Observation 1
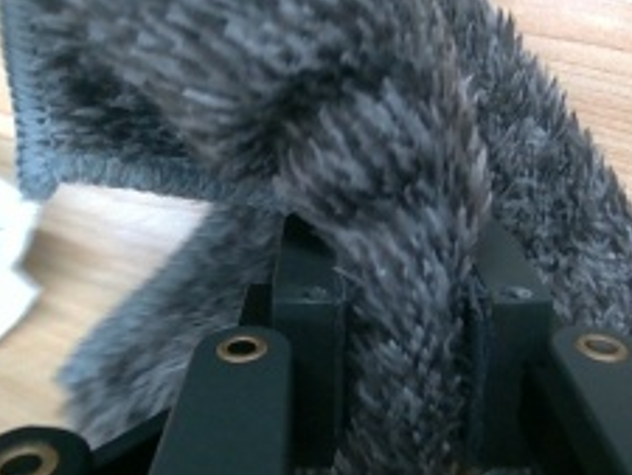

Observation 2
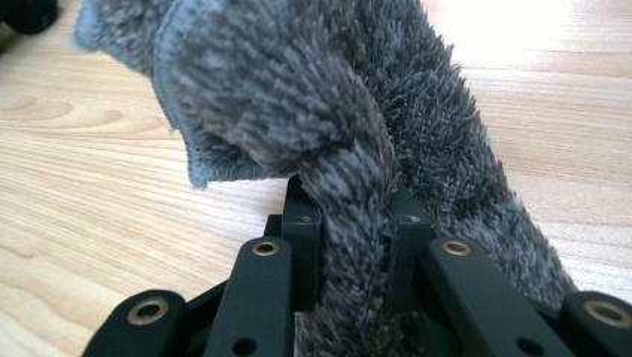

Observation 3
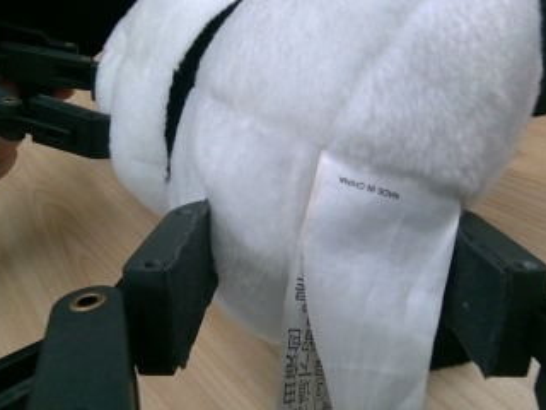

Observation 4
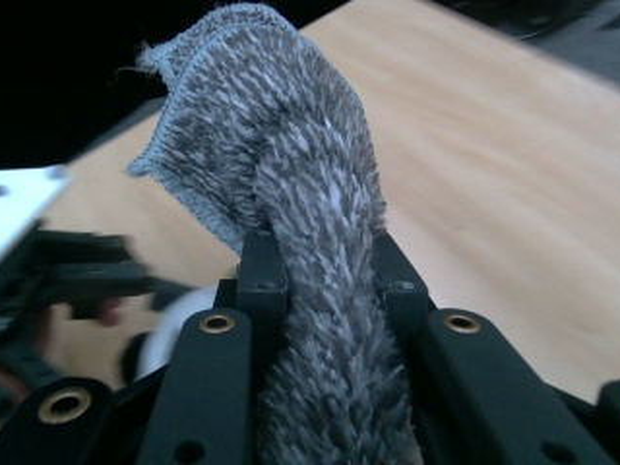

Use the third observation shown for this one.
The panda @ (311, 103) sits 9.5 centimeters from the camera.
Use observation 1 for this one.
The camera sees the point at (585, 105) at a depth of 14.3 centimeters.
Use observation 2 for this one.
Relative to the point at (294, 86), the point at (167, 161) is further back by 11.4 centimeters.
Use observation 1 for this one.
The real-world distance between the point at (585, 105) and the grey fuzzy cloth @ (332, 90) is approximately 9.2 centimeters.
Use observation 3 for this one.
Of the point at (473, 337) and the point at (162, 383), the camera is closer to the point at (473, 337).
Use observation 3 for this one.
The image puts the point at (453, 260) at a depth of 8.1 centimeters.
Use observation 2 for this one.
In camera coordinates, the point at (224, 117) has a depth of 6.8 centimeters.
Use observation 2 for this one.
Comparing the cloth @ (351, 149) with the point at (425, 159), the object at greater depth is the point at (425, 159).
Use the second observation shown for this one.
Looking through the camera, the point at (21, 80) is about 25.7 centimeters away.
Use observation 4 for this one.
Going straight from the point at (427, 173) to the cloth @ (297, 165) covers 26.8 centimeters.
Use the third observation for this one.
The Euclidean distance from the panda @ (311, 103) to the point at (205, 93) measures 4.1 centimeters.
